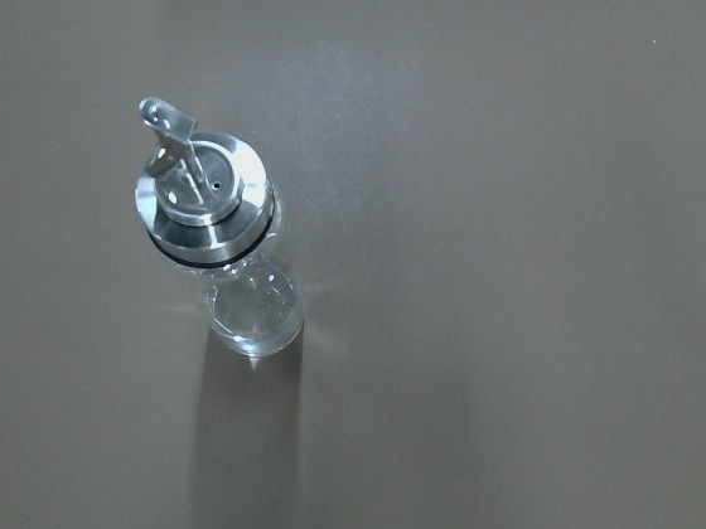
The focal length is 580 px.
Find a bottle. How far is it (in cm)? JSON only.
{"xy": [206, 195], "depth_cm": 21.5}
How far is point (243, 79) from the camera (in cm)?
43.1
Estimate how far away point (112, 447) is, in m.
0.36
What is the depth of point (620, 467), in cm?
34.6
